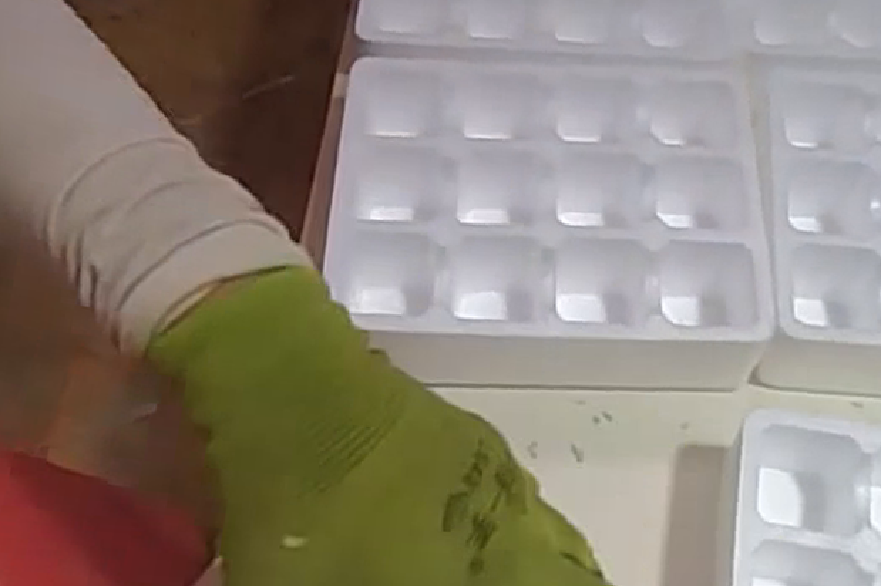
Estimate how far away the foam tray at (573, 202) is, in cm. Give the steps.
Edges: (318, 217), (761, 219)
Real span ≈ 26.5 cm
Span in the image = √((761 − 318)² + (219 − 217)²) = 443 px
Focal length ≈ 1010 px
Distance = focal length × real span / span in the image = 1010 × 26.5 / 443 = 60.4 cm
